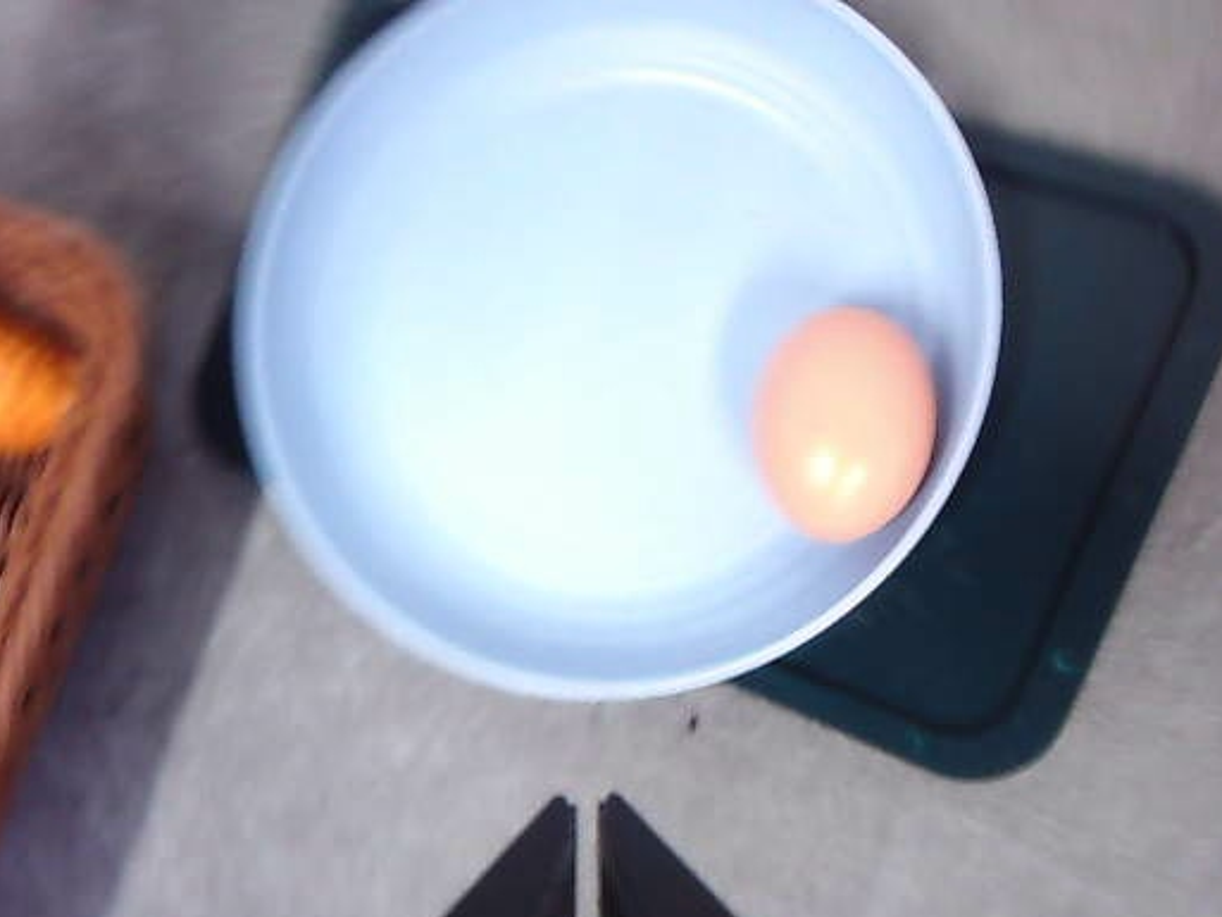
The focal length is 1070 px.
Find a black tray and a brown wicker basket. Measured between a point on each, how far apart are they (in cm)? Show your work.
Black tray: at (956, 668), depth: about 28.3 cm
Brown wicker basket: at (41, 529), depth: about 27.6 cm
Gap in the image plane: about 23.9 cm
Depth gap = 28.3 - 27.6 = 0.7 cm
Distance = sqrt(gap in the image plane^2 + depth gap^2) = sqrt(23.9^2 + 0.7^2) = 23.9 cm
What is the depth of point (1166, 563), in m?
0.279
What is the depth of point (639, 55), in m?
0.297
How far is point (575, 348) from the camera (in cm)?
30.6
